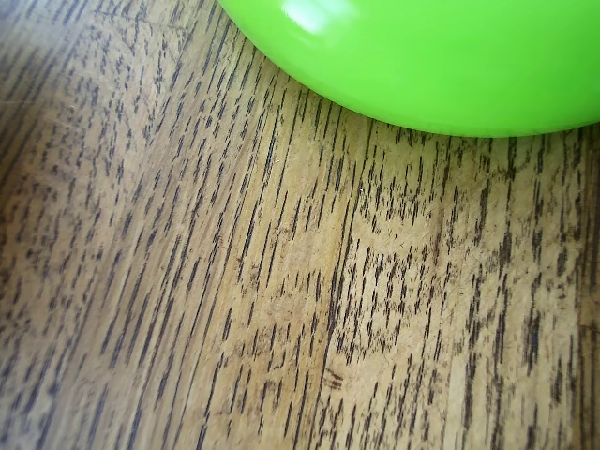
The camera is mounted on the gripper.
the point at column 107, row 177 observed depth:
3.1 inches.
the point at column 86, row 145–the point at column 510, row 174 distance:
2.6 inches.
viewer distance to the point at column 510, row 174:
2.9 inches.
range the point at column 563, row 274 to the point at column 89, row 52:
3.3 inches.
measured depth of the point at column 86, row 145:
3.2 inches.
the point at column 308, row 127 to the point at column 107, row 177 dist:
1.3 inches.
